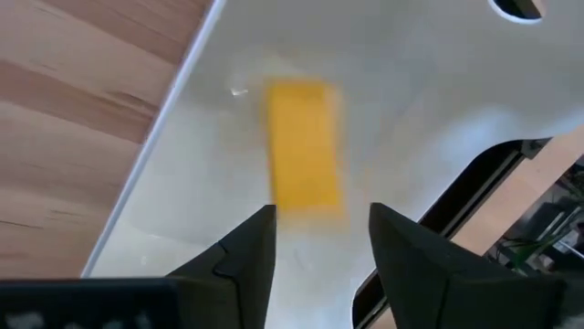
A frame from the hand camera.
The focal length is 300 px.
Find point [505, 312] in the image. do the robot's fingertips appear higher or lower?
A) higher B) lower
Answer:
A) higher
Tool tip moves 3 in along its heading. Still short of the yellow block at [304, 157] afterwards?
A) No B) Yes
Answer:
A) No
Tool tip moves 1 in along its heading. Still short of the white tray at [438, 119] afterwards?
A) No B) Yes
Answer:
B) Yes
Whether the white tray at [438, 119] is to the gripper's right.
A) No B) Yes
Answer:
B) Yes
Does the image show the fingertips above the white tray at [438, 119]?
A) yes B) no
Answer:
B) no
